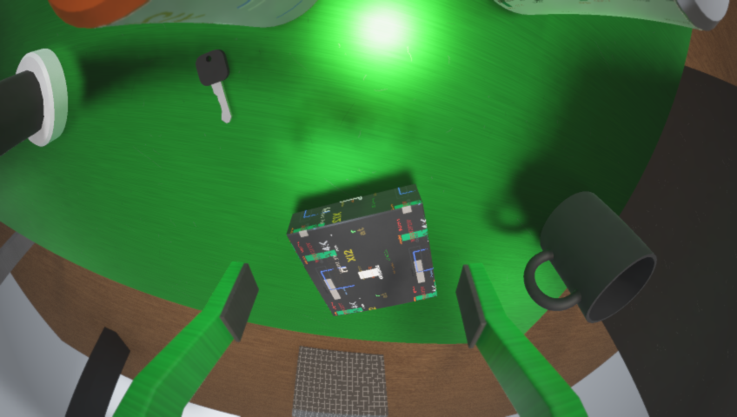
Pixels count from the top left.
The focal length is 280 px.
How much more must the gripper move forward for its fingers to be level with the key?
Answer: 8 centimeters.
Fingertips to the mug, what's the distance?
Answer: 17 centimeters.
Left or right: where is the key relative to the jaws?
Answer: Left.
